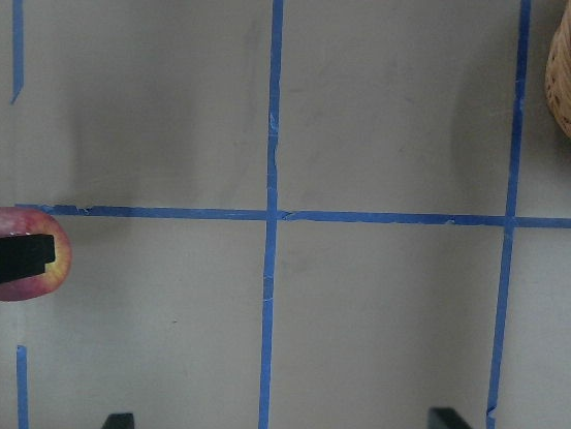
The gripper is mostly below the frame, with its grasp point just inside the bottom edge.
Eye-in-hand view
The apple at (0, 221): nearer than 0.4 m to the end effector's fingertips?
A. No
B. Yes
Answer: B
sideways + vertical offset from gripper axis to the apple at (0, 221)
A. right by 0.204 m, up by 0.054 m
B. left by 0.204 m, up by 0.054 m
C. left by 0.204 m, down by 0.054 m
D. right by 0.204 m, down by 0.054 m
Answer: B
